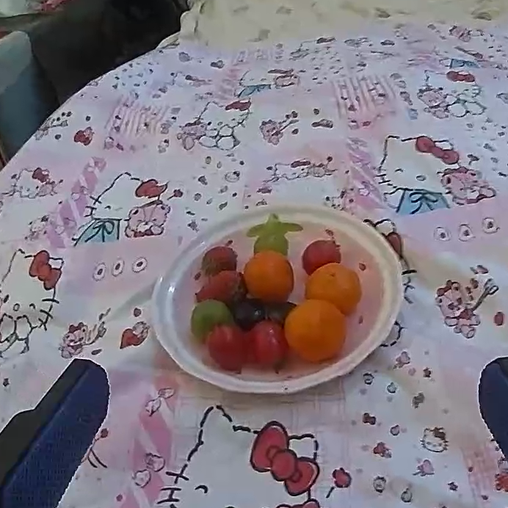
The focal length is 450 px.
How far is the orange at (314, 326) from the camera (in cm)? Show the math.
Actual size ≈ 4.4 cm
Edge pixels: (314, 299), (314, 361)
Apparent size = 361 - 299 = 62 px
Distance from the camera = focal length * actual size / apparent size = 450 * 4.4 / 62 = 31.9 cm
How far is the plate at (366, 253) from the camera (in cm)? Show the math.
Actual size ≈ 19.7 cm
Edge pixels: (153, 299), (401, 299)
Apparent size = 401 - 153 = 248 px
Distance from the camera = focal length * actual size / apparent size = 450 * 19.7 / 248 = 35.7 cm
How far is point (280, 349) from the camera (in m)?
0.317
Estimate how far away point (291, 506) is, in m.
0.230
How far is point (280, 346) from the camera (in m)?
0.318
